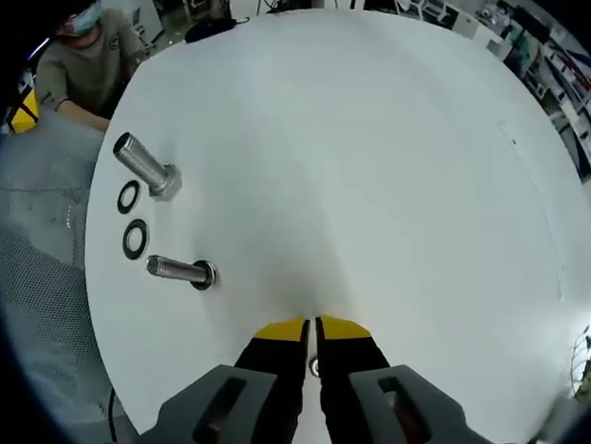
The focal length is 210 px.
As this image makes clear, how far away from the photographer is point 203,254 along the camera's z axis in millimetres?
138

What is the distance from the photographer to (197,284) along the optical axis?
0.411 ft

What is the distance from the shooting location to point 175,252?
0.139 m

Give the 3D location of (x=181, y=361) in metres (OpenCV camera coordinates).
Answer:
(-0.086, 0.102, 0.113)

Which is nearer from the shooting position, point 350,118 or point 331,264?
point 331,264

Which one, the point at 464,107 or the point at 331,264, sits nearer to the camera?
the point at 331,264

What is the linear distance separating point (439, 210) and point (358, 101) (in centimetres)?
12.8

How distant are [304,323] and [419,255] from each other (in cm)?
9.5

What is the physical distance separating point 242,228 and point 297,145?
0.079m

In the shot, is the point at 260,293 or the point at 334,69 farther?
the point at 334,69

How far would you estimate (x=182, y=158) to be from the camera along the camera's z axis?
16.6 cm

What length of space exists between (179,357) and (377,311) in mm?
147

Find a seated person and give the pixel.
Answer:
(80, 61)

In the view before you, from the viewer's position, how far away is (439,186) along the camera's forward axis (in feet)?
0.483

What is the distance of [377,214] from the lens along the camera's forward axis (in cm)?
14.2

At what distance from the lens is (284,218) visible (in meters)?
0.144

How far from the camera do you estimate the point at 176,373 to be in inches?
4.31

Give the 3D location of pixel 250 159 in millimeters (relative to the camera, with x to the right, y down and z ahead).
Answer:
(-36, -50, 160)
